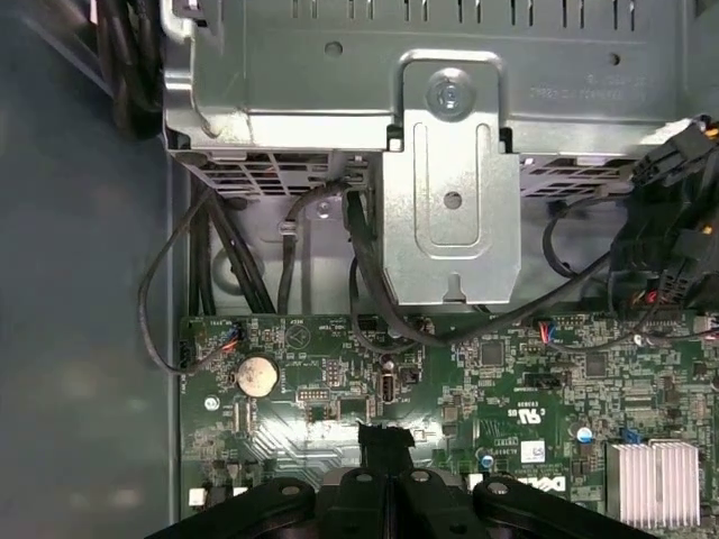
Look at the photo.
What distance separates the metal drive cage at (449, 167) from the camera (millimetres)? About 155 millimetres.
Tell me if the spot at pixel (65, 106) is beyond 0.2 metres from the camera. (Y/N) N.
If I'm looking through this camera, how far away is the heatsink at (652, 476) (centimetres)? About 23.5 centimetres.
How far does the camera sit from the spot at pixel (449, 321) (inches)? About 9.4 inches.
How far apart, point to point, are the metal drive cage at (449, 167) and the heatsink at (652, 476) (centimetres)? About 20.8 centimetres.
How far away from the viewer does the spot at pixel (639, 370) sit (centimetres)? About 24.5 centimetres.
